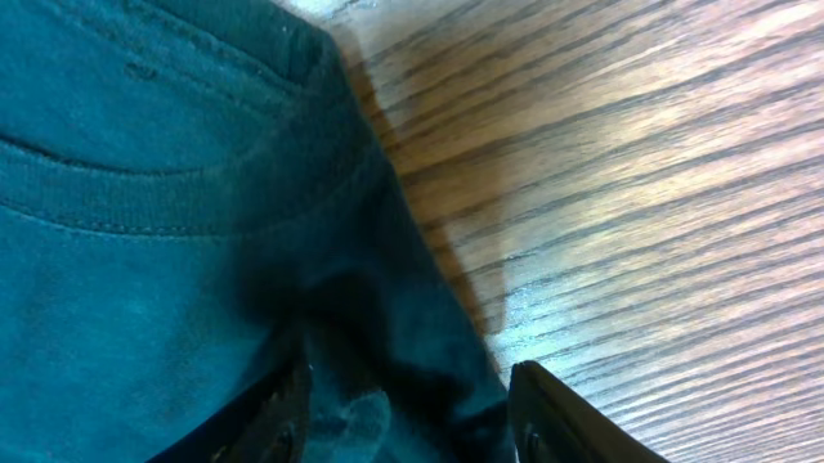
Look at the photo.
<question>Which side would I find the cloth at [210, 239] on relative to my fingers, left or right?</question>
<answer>left</answer>
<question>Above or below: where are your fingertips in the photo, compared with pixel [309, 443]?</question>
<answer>Above.</answer>
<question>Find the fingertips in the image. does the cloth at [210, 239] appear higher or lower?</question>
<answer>Higher.</answer>
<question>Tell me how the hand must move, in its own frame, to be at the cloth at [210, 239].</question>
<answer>Left: 0.043 m, up: 0.032 m, forward: 0.009 m.</answer>
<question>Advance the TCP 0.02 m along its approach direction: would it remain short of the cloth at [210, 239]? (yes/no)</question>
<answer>No.</answer>
